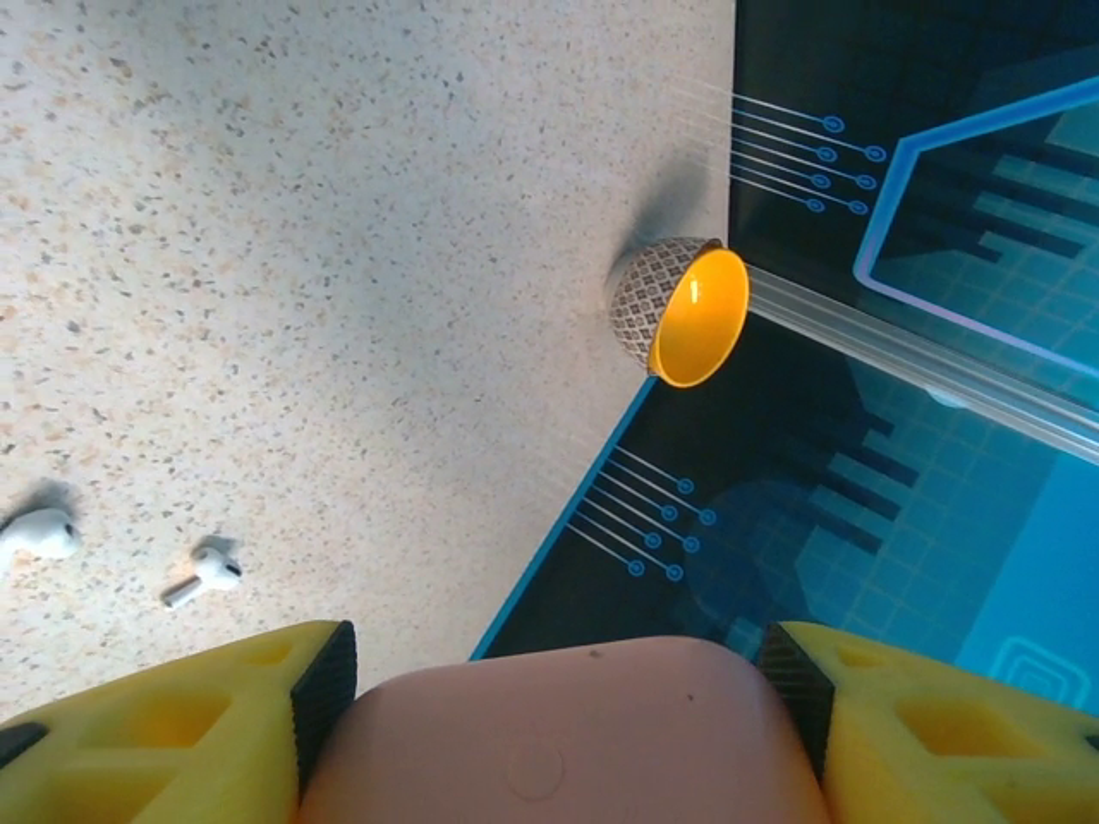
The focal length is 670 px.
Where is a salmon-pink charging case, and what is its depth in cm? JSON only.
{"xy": [560, 732], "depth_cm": 7.2}
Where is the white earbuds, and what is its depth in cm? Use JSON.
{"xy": [205, 575], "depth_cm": 28.9}
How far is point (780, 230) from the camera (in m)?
0.716
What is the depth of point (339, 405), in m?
0.325
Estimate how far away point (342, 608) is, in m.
0.422
